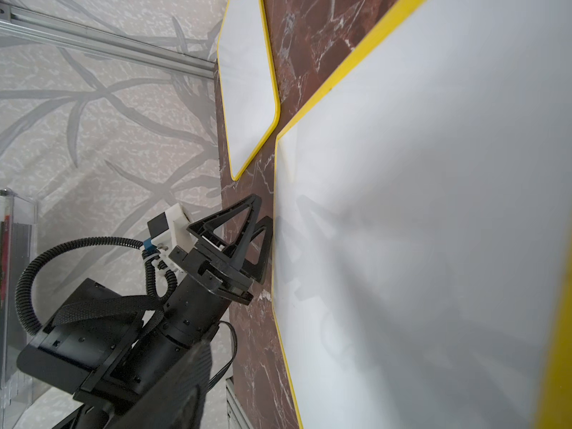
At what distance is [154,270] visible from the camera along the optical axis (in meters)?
0.30

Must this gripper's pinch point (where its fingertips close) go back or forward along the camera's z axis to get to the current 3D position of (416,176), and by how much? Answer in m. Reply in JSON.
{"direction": "forward", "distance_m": 0.048}

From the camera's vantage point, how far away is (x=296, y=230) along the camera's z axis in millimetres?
273

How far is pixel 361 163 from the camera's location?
0.596 ft

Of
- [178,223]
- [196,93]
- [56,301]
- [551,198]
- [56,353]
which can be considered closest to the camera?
[551,198]

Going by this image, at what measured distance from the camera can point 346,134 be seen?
0.646ft

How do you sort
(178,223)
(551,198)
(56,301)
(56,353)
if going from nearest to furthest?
(551,198) → (56,353) → (178,223) → (56,301)

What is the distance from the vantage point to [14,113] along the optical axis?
1.572 feet

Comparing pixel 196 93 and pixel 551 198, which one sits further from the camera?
pixel 196 93

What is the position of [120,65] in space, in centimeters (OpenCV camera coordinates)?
(-36.5, -30.7, 56.0)

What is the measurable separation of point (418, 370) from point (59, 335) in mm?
262

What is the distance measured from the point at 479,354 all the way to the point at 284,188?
22.7 centimetres

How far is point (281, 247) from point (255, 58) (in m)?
0.26

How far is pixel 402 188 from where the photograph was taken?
152mm

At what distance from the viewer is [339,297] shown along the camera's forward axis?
21.4cm

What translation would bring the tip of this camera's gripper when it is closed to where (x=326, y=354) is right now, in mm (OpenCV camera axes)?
(33, 77, 140)

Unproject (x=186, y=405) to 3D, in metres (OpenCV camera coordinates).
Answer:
(-0.032, 0.058, 0.080)

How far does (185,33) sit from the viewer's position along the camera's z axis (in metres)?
0.54

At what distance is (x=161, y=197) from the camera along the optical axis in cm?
57.6

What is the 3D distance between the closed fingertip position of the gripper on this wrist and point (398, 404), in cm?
12.4

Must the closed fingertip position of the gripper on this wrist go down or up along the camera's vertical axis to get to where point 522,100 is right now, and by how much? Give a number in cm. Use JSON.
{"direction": "up", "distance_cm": 9.7}

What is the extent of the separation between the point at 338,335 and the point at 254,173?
0.828 ft

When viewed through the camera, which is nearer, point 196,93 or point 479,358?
point 479,358

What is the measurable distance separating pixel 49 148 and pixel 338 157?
1.916ft

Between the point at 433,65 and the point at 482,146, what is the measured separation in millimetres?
51

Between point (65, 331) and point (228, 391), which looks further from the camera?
point (228, 391)

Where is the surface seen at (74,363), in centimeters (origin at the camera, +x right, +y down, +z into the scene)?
(-17.2, 11.4, 20.8)
